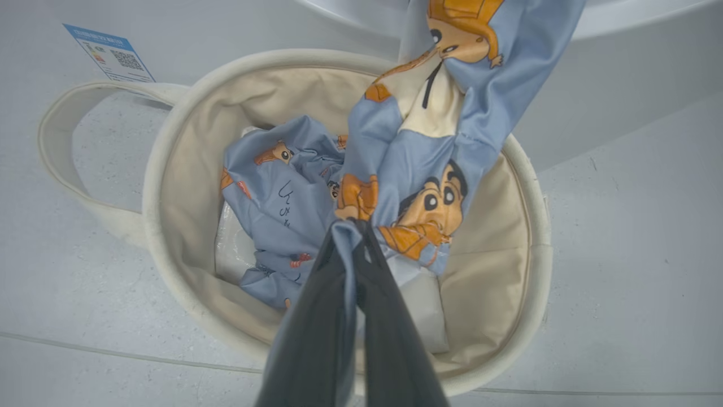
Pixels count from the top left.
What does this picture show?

A gripper holds a piece of printed fabric above a round, cream-coloured fabric basket on a pale floor, with more of the printed fabric in the basket.

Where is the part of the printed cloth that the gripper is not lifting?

It is lying inside the cream basket.

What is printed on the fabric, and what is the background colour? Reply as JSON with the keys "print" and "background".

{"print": "cartoon characters", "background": "blue-grey"}

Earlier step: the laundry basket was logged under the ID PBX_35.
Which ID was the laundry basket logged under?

PBX_35

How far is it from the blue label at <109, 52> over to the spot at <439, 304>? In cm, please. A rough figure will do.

43 cm or so.

